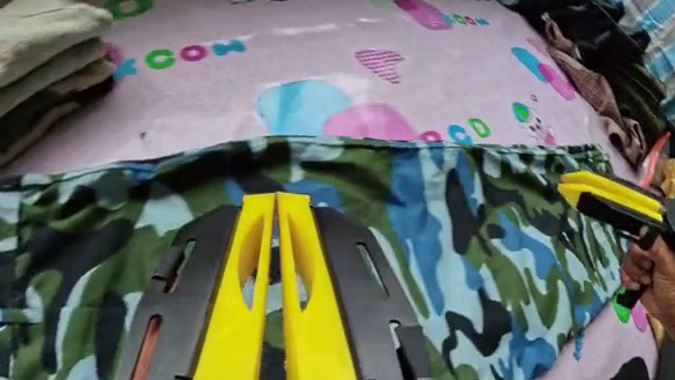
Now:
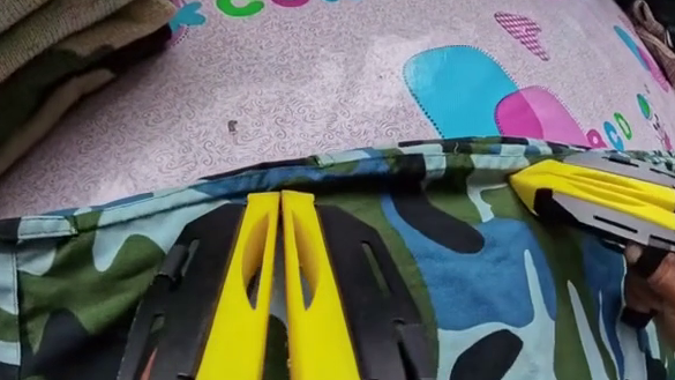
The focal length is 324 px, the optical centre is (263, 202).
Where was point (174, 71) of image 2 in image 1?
[117, 105]
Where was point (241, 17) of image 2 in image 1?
[160, 70]
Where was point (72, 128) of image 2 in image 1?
[53, 136]
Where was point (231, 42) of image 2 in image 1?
[153, 87]
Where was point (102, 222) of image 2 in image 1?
[67, 177]
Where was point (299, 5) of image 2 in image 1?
[199, 59]
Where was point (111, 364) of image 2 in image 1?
[63, 249]
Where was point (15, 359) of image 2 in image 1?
[13, 248]
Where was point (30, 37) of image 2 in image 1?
[33, 83]
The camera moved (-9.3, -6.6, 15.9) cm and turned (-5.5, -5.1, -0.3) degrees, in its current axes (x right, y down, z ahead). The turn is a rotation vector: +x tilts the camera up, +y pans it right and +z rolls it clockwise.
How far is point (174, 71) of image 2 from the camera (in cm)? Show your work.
Same point in image 1: (117, 105)
Lens distortion: too large to triangulate
Depth by eye ≈ 24.6 cm
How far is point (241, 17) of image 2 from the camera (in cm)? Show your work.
Same point in image 1: (160, 70)
Lens distortion: too large to triangulate
Depth by eye ≈ 27.5 cm
